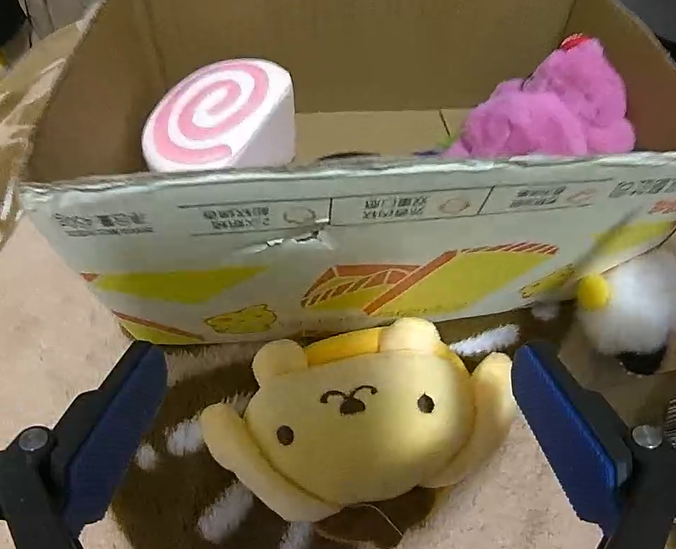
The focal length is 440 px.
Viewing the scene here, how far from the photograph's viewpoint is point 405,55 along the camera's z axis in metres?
0.220

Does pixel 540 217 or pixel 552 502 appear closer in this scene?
pixel 540 217

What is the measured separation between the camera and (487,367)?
0.154m

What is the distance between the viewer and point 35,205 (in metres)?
0.087

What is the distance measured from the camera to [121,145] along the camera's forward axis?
0.525 feet

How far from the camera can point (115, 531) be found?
0.145m

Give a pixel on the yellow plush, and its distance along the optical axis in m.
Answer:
[368, 412], 0.139 m

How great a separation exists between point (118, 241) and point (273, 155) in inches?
3.89

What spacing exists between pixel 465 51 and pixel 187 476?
0.257m

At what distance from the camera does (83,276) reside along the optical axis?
120 millimetres

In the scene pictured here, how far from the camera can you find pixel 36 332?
0.602 feet

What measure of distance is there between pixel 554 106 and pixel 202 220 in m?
0.148

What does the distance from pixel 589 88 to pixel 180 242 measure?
17.5 cm

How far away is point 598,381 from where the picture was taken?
18.7 centimetres

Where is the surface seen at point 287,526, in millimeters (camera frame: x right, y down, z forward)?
(-20, 104, 157)

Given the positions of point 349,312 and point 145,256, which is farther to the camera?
point 349,312

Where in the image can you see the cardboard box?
(346, 249)

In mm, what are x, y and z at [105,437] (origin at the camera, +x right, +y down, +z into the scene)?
(-47, 35, 76)

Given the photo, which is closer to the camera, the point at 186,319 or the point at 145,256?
the point at 145,256
